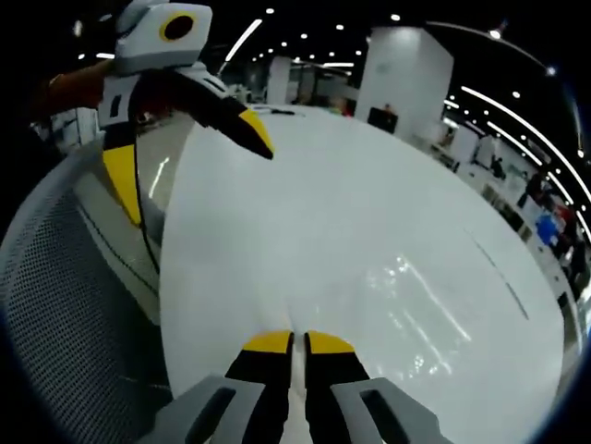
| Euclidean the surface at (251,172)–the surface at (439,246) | 358 mm |
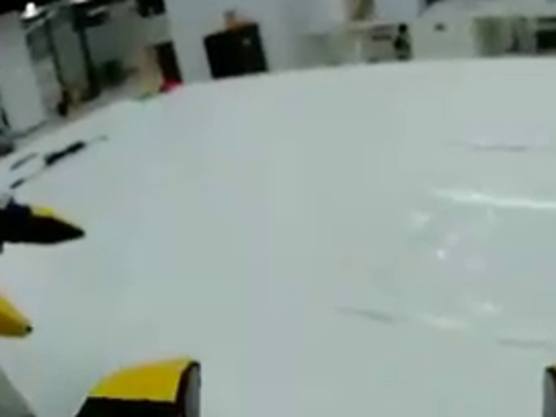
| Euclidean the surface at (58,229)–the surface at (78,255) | 265 mm |
